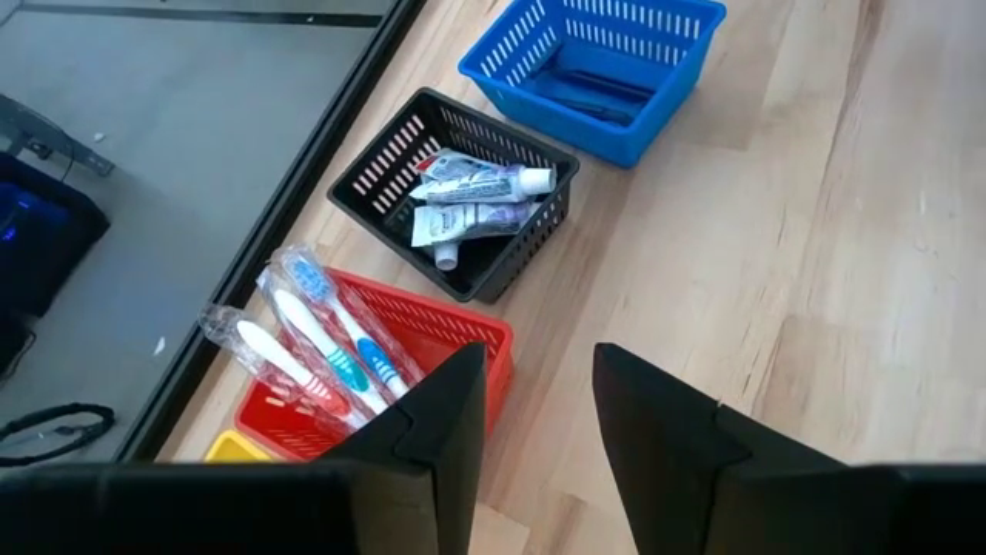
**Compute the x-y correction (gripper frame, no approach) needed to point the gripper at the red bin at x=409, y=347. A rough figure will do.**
left 7 centimeters; down 11 centimeters

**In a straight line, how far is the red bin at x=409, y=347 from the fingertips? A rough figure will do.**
roughly 25 centimeters

